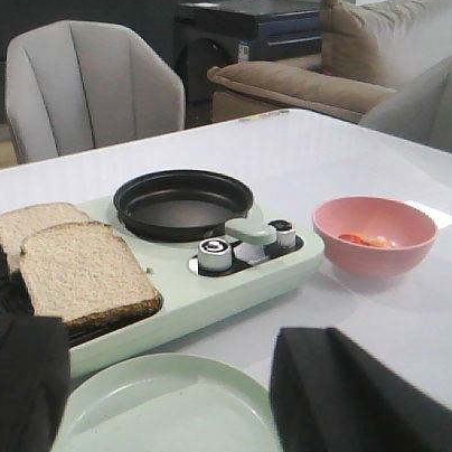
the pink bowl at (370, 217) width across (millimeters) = 121
